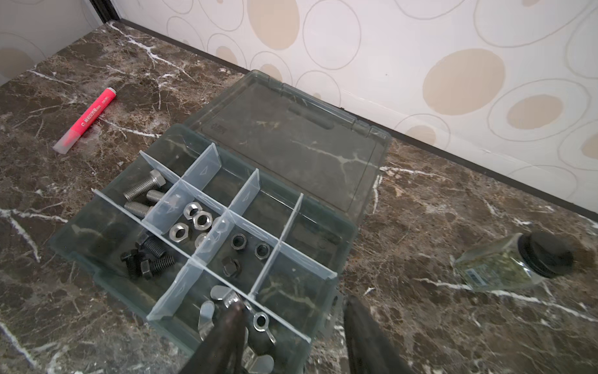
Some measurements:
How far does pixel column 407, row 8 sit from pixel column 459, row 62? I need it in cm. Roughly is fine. 11 cm.
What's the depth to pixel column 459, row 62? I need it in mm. 331 mm.
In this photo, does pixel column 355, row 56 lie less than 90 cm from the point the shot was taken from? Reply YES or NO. YES.
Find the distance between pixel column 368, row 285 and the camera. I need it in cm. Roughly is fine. 29 cm.
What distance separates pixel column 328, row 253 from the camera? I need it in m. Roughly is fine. 0.30 m.
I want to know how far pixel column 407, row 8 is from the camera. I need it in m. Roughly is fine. 0.31 m.
